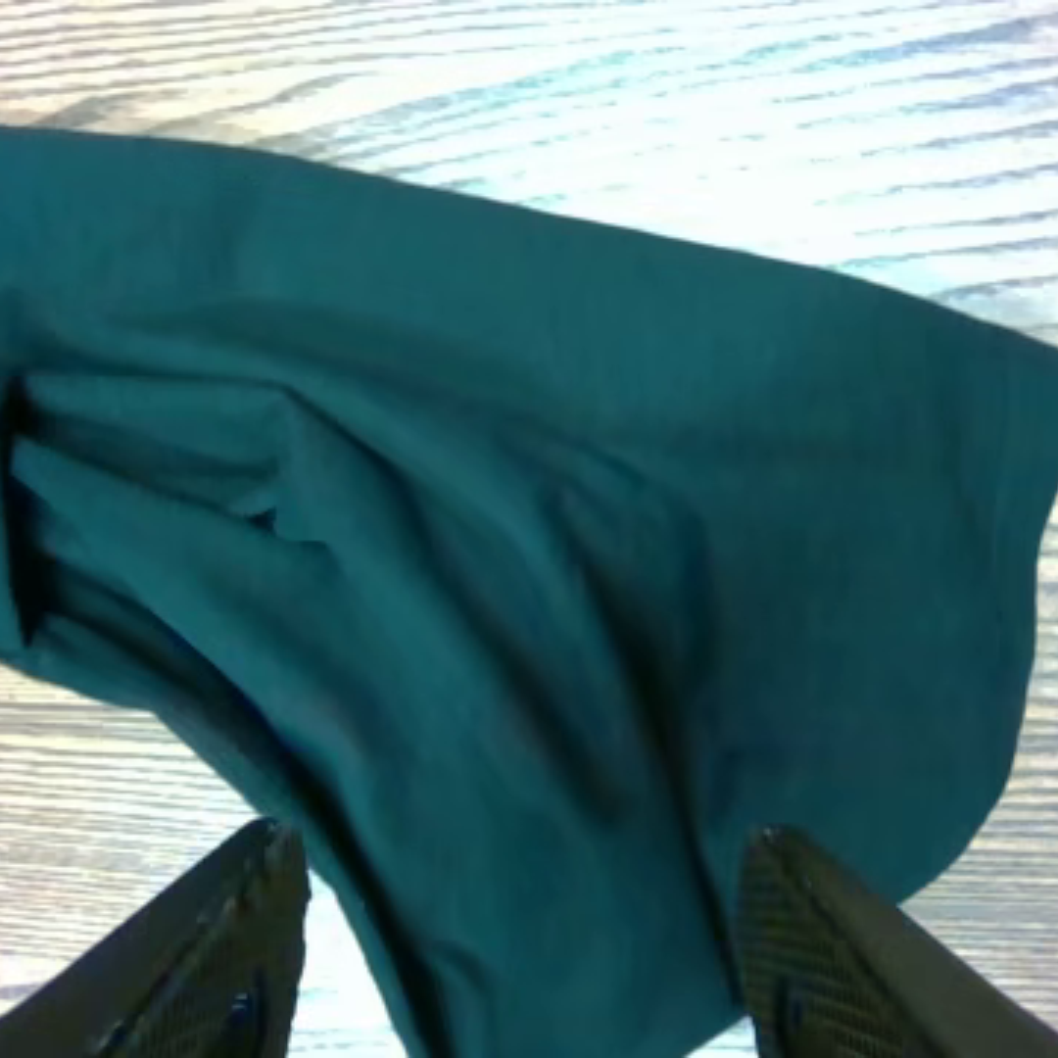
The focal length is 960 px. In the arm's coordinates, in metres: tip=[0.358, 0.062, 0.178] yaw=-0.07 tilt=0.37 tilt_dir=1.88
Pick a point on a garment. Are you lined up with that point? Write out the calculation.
Garment: at (489, 498)
Going straight down, the gripper lands at: (609, 595)
Error right in the picture ≈ -0.034 m
Error up in the picture ≈ 0.028 m
Picture right, in the arm's axes = (cos(yaw), sin(yaw)) = (cos(-0.07), sin(-0.07)) = (0.998, -0.070)
Picture up, in the arm's axes = (-sin(yaw), cos(yaw)) = (0.070, 0.998)
Move = error right × picture right + error up × picture up = -0.034 × (0.998, -0.070) + 0.028 × (0.070, 0.998) = (-0.032, 0.030) m
Target = tip + move = (0.358, 0.062) + (-0.032, 0.030) = (0.326, 0.092) m
Length of the move = √((-0.032)² + 0.030²) = 0.044 m
Lined up (within 0.02 m)? 0.044 ≥ 0.02, so no
